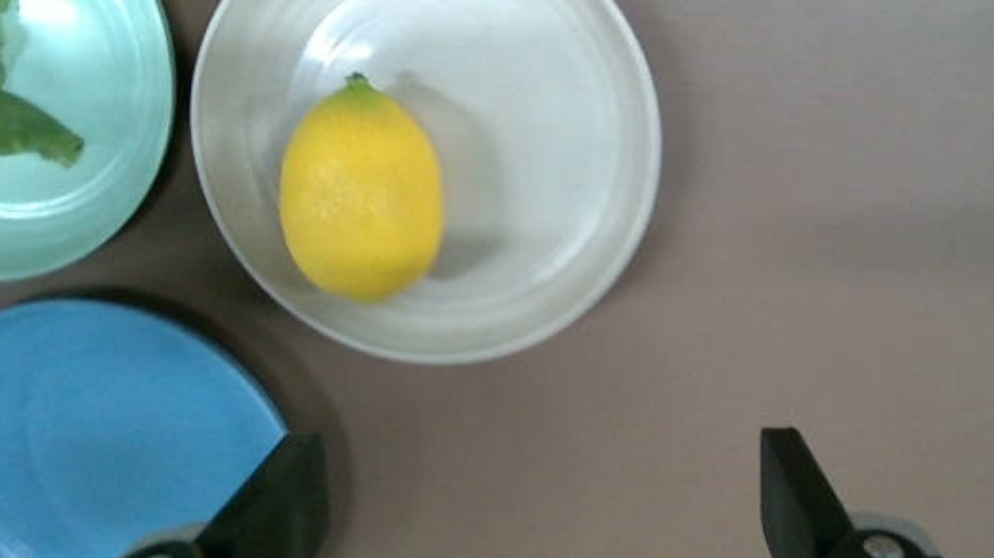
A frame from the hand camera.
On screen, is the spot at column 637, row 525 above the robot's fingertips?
no
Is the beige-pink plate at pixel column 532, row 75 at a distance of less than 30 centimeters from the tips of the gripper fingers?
yes
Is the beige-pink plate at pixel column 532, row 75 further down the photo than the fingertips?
no
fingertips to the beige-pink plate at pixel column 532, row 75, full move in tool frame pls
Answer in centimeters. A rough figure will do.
left: 1 centimeter / up: 8 centimeters / forward: 16 centimeters
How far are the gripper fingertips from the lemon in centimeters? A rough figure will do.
approximately 14 centimeters
